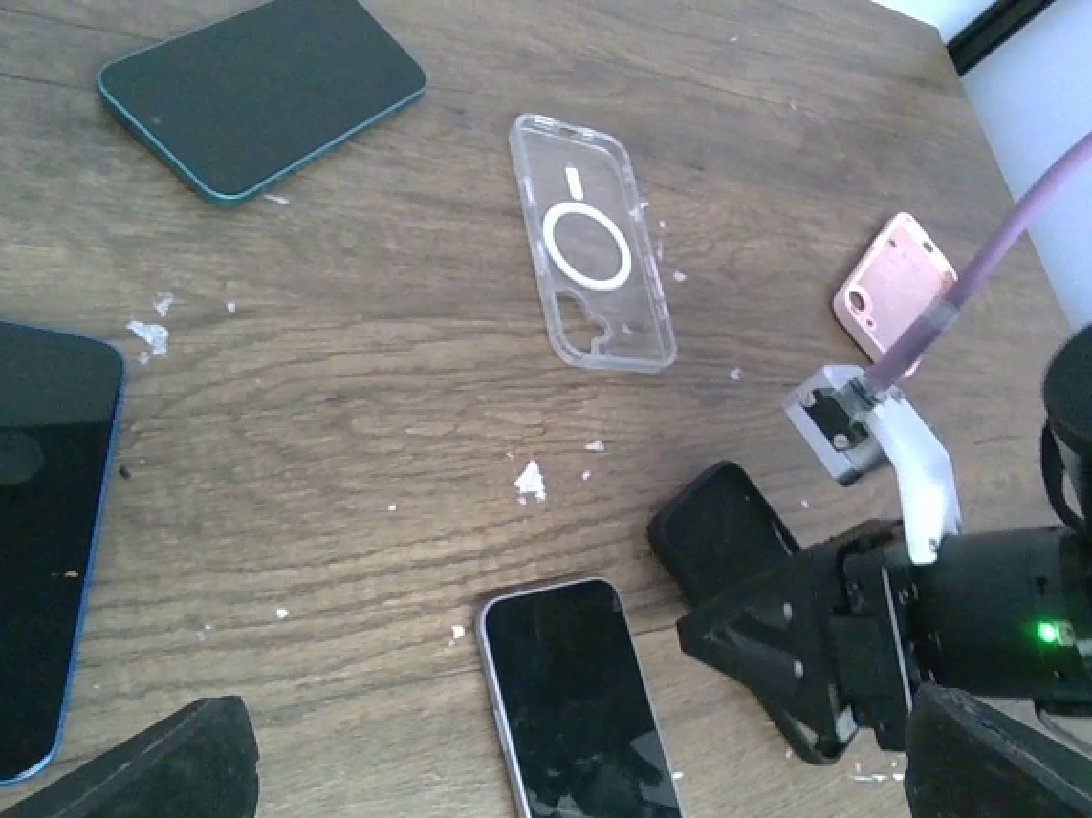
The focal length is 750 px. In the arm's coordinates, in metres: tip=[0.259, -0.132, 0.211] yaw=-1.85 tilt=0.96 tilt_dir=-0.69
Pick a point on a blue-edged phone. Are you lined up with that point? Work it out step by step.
Blue-edged phone: pixel (16, 547)
Spot straight below the gripper: (292, 772)
Gap right in the image: about -0.094 m
Gap up in the image: about 0.064 m
Image right, in the arm's axes = (cos(yaw), sin(yaw)) = (cos(-1.85), sin(-1.85)) = (-0.276, -0.961)
Image up, in the arm's axes = (-sin(yaw), cos(yaw)) = (0.961, -0.276)
Move = gap right * image right + gap up * image up = -0.094 * (-0.276, -0.961) + 0.064 * (0.961, -0.276) = (0.087, 0.073) m
Goal = tip + move = (0.259, -0.132) + (0.087, 0.073) = (0.346, -0.059) m
Distance to move = sqrt(0.087^2 + 0.073^2) = 0.114 m
Lined up (within 0.02 m)? 0.114 >= 0.02, so no
